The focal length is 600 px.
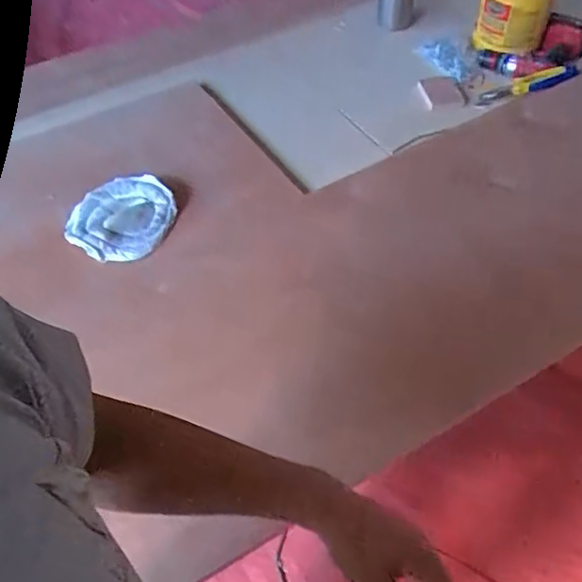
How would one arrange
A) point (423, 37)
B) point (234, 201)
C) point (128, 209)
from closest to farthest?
point (128, 209) < point (234, 201) < point (423, 37)

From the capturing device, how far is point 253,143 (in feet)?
4.007

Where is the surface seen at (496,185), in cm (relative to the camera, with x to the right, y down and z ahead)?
(37.3, -19.2, 107.9)

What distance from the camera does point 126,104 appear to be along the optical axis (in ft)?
4.488

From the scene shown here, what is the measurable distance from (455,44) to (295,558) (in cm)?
127.5

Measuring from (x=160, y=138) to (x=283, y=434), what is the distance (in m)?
0.755

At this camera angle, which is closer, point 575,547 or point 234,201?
point 234,201

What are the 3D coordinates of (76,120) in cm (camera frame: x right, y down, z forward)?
(-49.6, -39.6, 138.0)

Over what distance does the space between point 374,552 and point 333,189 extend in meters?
0.725

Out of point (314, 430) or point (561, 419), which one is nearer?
point (314, 430)

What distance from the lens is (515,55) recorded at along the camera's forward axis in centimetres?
129.3

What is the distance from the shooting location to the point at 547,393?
1635mm

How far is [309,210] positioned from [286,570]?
0.889m

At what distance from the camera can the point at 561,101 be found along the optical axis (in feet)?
3.572

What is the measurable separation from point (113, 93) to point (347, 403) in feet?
3.137

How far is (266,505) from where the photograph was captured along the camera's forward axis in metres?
0.566

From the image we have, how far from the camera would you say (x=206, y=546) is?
697 mm

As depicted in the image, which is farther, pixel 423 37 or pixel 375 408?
pixel 423 37

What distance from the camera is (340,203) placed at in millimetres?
1108

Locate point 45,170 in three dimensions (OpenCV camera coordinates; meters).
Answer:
(-0.541, -0.265, 1.313)

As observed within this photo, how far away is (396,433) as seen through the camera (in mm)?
833

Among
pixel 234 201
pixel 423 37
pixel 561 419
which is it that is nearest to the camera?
pixel 234 201

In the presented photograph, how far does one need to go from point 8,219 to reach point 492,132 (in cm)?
96.8
